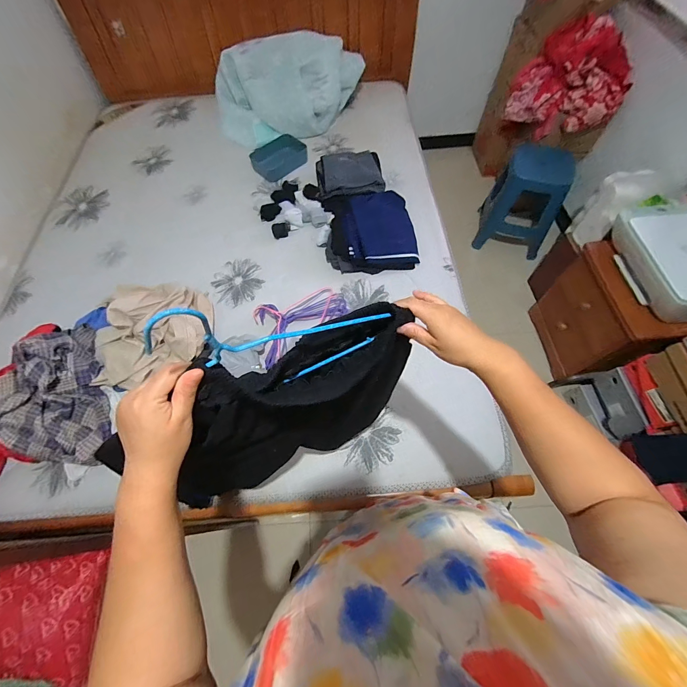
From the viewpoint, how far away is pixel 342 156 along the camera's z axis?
142.2 centimetres

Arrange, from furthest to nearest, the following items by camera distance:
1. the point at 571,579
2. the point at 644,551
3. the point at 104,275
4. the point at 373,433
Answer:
the point at 104,275
the point at 373,433
the point at 644,551
the point at 571,579

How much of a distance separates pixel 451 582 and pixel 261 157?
167.6 cm

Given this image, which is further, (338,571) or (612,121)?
(612,121)

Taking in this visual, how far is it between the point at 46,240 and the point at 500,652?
1.835 m

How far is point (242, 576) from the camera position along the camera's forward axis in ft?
3.904

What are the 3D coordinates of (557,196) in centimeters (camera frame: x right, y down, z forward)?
(103.9, -72.0, 158.8)

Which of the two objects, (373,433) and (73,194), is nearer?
(373,433)

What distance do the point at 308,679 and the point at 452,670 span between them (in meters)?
0.102

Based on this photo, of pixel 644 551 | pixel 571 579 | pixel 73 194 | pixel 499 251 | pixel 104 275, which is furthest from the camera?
pixel 499 251

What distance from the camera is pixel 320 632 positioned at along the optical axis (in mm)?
251

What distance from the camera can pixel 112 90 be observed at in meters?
1.644

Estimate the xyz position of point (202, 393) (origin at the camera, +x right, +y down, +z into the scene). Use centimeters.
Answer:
(-15.0, 5.3, 33.2)

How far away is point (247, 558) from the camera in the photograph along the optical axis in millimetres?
1213

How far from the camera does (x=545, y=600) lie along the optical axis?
22.2cm

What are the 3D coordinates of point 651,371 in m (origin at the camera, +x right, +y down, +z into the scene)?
(1.010, 0.090, 1.087)

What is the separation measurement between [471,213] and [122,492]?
2495mm

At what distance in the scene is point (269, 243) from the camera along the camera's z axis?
4.277 feet

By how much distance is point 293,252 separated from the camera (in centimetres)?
128.4

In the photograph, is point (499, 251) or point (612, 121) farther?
point (499, 251)

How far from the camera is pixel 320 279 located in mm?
1220

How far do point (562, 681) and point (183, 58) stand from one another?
2418mm

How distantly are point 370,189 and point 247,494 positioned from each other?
1.226m
